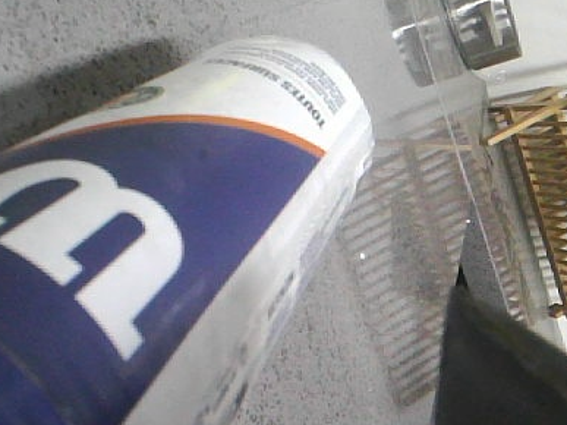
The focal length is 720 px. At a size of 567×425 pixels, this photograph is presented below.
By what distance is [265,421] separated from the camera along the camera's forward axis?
0.951ft

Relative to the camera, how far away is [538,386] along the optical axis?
8.5cm

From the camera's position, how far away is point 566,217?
128.1 centimetres

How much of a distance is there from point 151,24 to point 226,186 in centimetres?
15.3

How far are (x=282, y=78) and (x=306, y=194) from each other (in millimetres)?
40

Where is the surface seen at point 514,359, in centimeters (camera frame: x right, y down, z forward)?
(2.7, 1.7, 8.9)

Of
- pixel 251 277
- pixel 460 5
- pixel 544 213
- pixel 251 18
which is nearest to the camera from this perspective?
pixel 251 277

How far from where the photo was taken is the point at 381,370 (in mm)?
435

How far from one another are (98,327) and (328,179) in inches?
3.88

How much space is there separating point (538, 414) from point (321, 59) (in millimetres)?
158

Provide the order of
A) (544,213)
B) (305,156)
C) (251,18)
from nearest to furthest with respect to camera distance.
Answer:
(305,156)
(251,18)
(544,213)

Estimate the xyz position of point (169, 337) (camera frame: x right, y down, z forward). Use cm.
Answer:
(-1.8, 2.0, 11.4)

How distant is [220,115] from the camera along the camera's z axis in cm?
16.6

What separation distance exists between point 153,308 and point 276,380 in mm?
201

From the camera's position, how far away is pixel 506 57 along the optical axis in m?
1.16

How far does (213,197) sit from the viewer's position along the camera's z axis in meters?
0.14

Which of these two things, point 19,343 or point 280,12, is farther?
point 280,12

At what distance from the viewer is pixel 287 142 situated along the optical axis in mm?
176

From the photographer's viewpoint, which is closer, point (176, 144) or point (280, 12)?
point (176, 144)

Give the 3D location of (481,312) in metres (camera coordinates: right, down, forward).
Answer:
(0.026, 0.013, 0.098)

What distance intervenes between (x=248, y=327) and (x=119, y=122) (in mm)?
50

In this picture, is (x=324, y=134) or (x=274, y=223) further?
(x=324, y=134)

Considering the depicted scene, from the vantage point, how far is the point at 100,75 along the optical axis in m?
0.24
